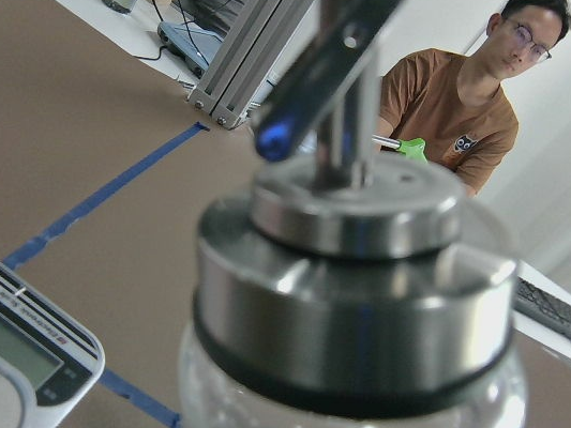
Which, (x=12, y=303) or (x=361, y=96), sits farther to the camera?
(x=12, y=303)

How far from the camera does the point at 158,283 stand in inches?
13.52

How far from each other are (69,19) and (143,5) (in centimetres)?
59.9

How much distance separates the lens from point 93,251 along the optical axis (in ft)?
1.083

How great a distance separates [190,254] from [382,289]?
0.238m

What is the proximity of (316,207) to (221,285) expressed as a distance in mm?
47

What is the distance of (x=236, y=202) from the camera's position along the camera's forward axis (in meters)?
0.230

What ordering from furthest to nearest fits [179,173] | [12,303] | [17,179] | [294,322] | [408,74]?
[408,74] → [179,173] → [17,179] → [12,303] → [294,322]

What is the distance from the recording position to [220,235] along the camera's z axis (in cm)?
20.6

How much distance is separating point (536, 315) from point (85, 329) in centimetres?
100.1

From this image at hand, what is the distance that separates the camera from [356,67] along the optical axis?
162 millimetres

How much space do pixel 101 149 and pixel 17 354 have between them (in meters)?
0.234

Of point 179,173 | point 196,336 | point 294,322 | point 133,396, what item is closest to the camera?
point 294,322

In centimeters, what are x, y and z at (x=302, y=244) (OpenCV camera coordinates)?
(0.6, 1.1, 18.7)

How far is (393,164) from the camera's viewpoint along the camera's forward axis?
23.5 centimetres

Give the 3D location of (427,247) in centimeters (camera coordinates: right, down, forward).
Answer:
(5.6, 1.3, 19.7)

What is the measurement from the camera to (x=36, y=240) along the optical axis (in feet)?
1.017

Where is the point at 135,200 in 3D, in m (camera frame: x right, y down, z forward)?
(-0.121, -0.011, 0.398)

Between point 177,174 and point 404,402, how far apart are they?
1.095 feet

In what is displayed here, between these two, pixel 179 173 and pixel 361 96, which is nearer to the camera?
pixel 361 96

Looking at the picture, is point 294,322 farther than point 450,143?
No

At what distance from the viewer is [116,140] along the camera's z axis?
44.8cm

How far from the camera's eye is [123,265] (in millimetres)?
337
